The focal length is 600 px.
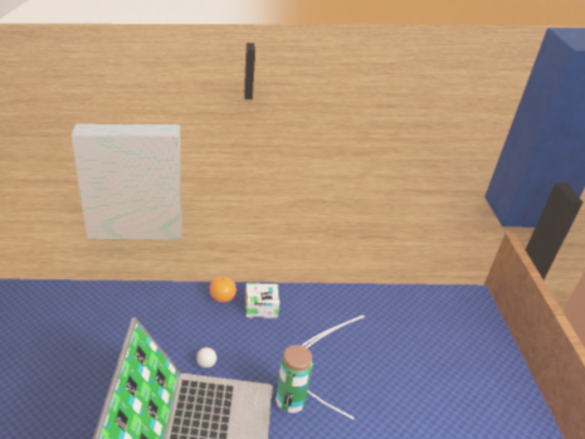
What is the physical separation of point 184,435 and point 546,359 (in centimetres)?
77.1

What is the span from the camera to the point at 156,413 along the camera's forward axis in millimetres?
1139

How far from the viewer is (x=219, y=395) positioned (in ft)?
4.065

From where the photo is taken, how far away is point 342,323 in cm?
145.7

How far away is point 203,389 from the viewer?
4.092 ft

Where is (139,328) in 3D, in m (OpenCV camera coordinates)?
(-0.308, 0.221, 1.174)

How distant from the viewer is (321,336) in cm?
141.7

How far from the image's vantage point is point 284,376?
46.53 inches

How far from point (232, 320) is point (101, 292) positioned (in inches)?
13.30

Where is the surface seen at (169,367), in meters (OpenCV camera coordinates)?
(-0.259, 0.314, 1.235)

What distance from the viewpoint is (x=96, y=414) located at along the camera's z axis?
3.863 ft

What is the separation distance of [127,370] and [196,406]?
190 mm

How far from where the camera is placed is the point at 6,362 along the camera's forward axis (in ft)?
4.095

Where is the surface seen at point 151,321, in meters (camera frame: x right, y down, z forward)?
(-0.335, 0.244, 1.396)

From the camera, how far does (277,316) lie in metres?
1.449
